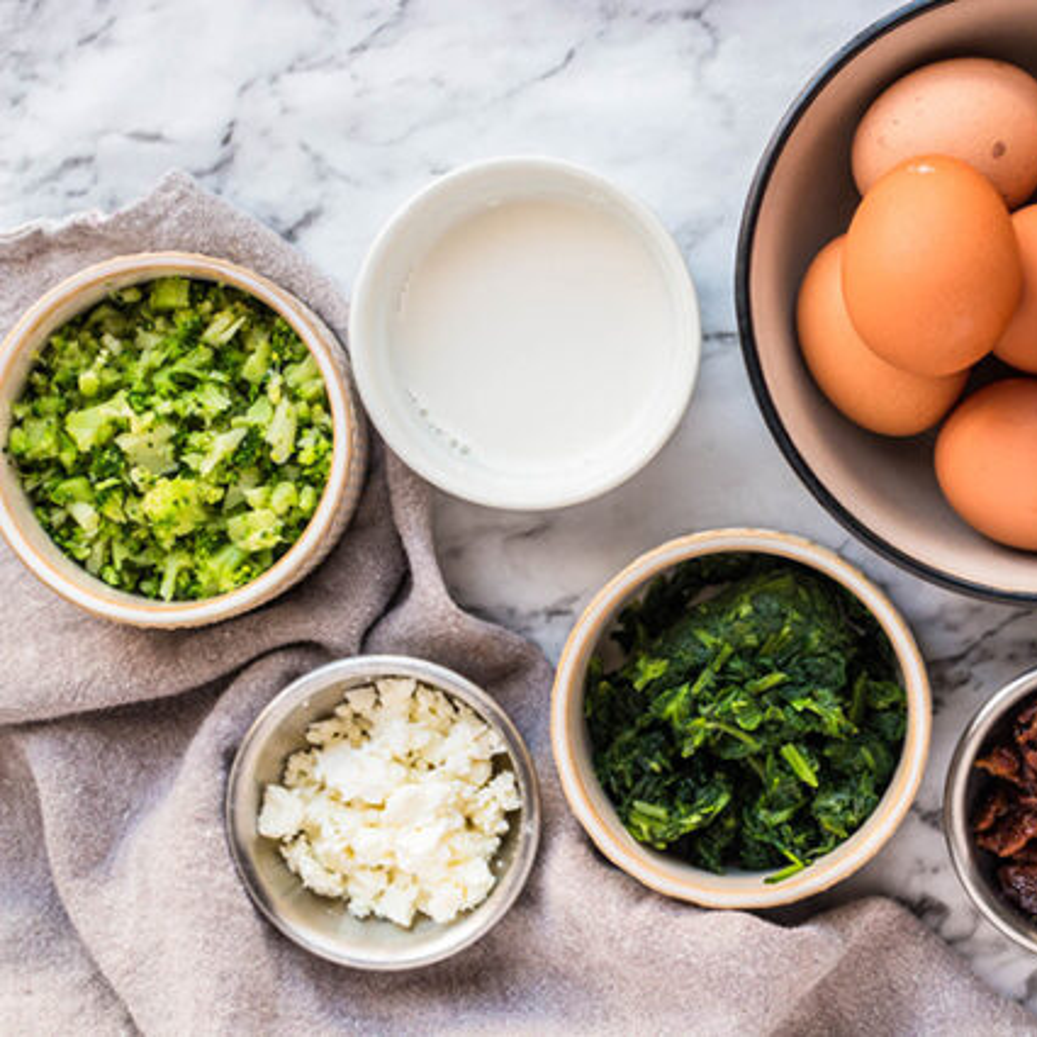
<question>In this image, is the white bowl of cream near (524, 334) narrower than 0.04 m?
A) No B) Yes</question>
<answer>A)</answer>
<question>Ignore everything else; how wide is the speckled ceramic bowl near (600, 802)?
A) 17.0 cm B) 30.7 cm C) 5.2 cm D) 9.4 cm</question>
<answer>D)</answer>
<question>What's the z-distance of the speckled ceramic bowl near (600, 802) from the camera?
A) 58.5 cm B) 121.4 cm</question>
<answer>A)</answer>
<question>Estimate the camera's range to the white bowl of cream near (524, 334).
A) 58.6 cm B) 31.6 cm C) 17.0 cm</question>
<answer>A)</answer>
